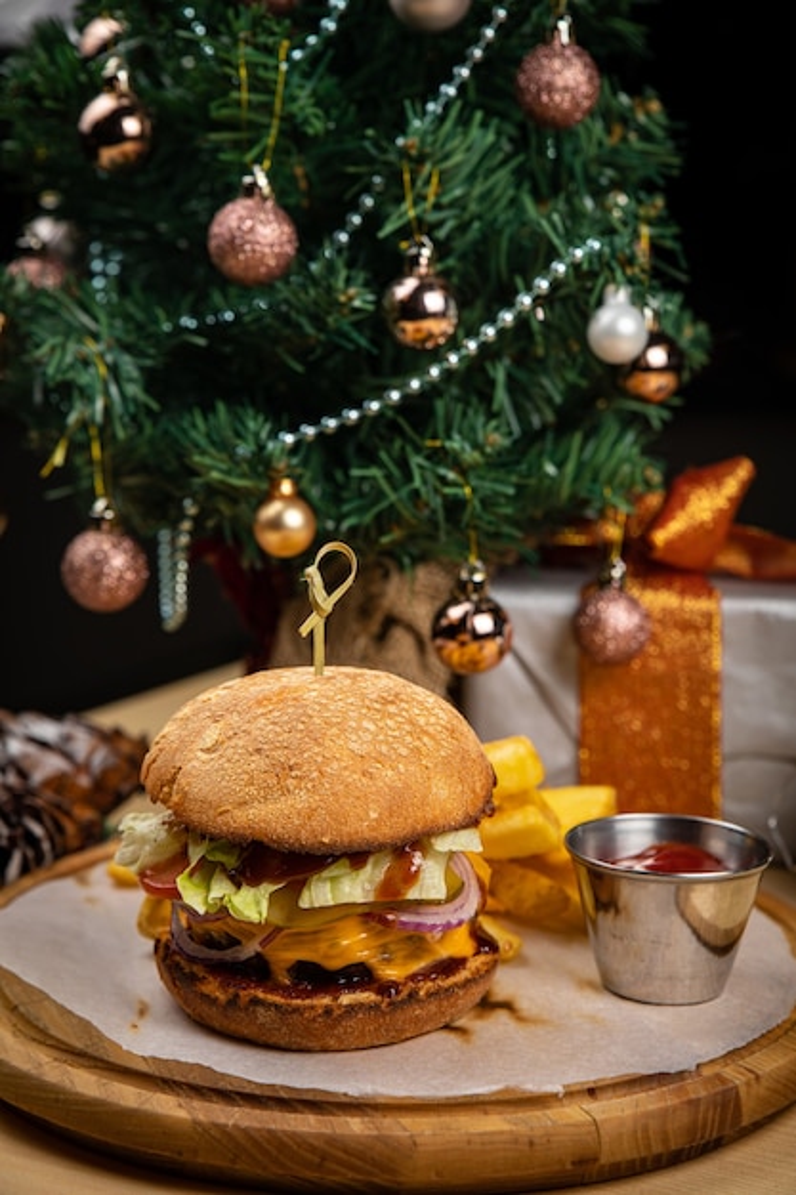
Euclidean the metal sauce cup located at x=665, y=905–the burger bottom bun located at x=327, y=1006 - 11 cm
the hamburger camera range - 70 cm
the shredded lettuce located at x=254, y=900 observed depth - 69 cm
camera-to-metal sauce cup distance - 73 cm
